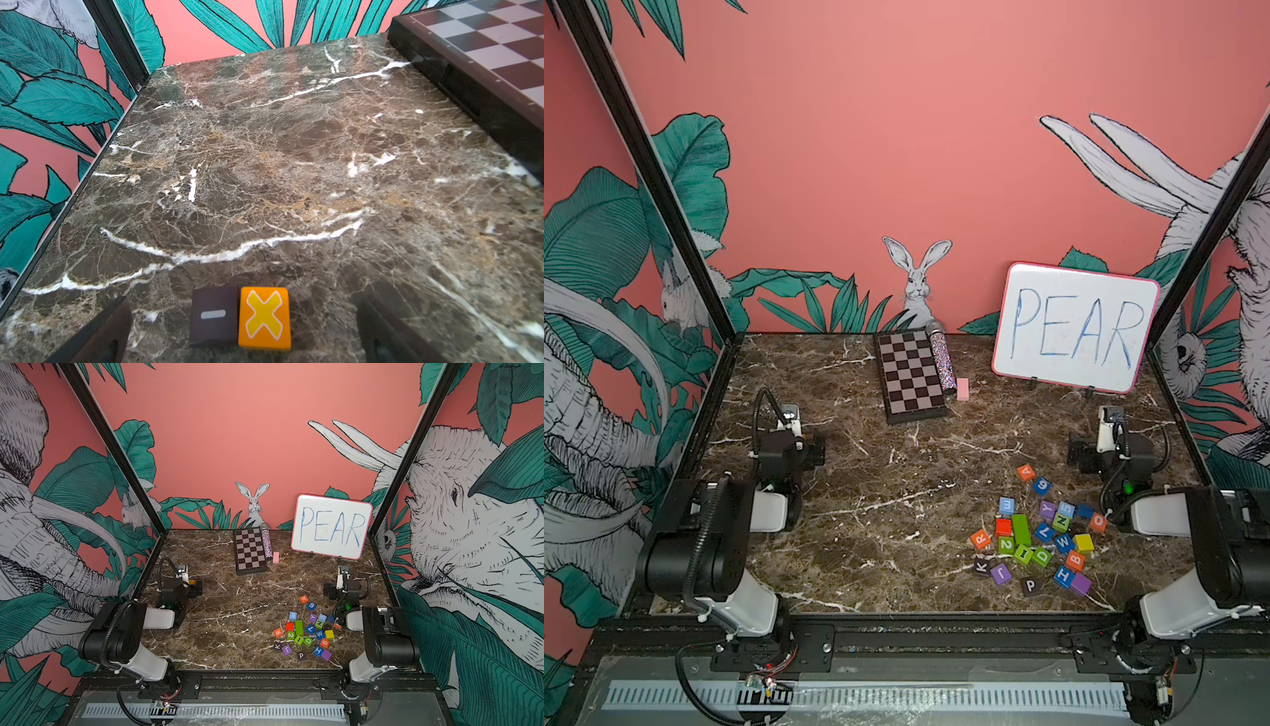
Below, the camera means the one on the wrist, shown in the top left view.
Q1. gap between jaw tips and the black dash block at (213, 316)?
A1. 55 millimeters

